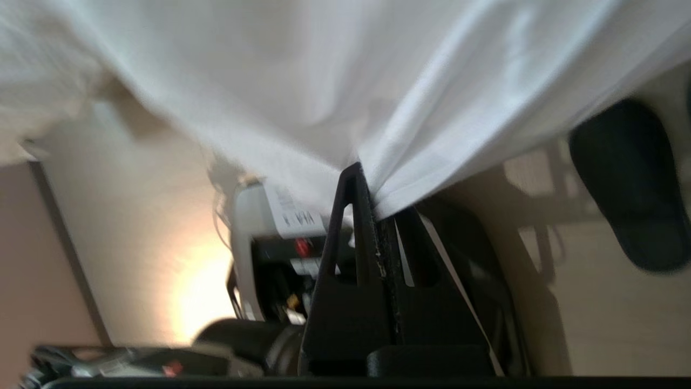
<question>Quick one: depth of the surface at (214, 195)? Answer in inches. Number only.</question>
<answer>41.3</answer>
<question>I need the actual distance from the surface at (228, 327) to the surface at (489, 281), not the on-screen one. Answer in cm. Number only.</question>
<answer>38.0</answer>
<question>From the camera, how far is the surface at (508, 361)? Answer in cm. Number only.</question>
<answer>56.9</answer>
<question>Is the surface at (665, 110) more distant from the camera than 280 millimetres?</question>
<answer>Yes</answer>
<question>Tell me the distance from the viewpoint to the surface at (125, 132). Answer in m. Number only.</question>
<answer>1.194</answer>
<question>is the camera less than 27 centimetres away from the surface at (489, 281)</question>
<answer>No</answer>
